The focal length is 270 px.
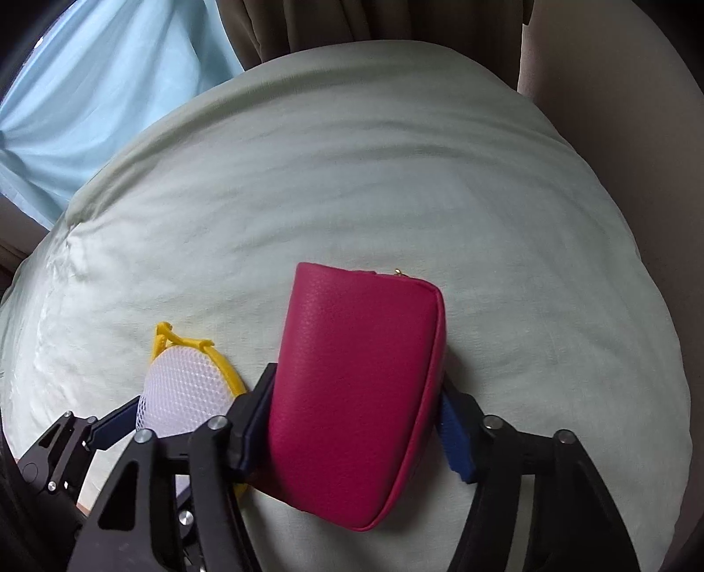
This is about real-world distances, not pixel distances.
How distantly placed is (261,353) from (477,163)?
0.639 feet

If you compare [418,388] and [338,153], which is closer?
[418,388]

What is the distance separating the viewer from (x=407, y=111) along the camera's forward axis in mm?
200

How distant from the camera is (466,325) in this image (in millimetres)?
125

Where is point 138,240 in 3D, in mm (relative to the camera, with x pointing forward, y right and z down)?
(217, -224, -63)

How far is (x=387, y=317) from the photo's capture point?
95 millimetres

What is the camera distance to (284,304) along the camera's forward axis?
0.15m

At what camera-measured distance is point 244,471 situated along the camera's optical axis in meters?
0.06

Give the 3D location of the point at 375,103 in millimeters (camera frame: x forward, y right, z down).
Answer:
(213, 25, -192)

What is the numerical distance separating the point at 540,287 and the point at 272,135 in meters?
0.26

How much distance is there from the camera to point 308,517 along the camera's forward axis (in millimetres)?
102

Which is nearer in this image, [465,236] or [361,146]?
[465,236]

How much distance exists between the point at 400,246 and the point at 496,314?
65mm

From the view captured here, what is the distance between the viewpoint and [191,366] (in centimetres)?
12.8

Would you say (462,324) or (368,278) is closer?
(368,278)

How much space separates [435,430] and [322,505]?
6.0 centimetres

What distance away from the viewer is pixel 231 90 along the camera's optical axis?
251 millimetres

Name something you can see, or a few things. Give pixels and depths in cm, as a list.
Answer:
- pillow (352,175): 18.1 cm
- magenta zip pouch (356,387): 8.7 cm
